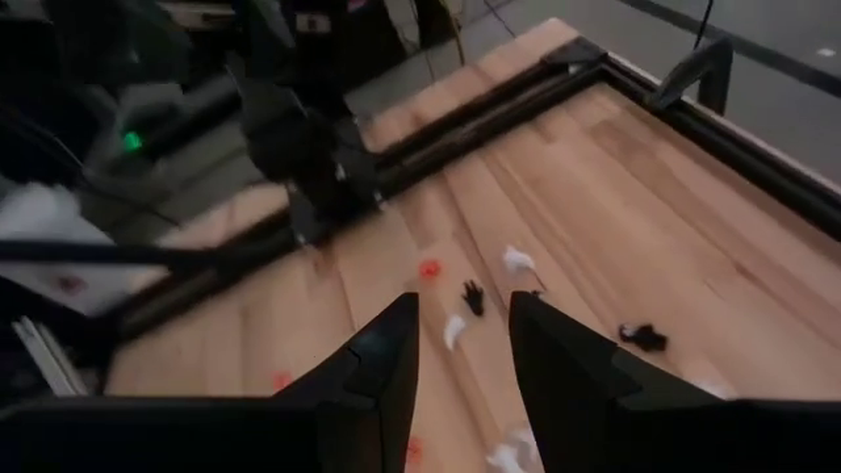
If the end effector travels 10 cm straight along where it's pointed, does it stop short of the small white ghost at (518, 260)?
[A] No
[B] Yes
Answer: [B]
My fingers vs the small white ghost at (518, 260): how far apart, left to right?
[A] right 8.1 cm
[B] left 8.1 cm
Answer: [A]
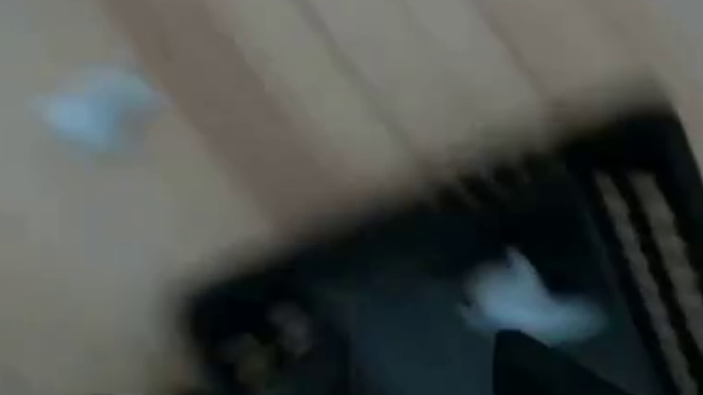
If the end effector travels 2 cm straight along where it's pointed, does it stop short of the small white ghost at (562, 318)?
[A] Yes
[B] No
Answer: [A]
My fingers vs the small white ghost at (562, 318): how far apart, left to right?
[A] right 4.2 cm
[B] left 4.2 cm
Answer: [A]
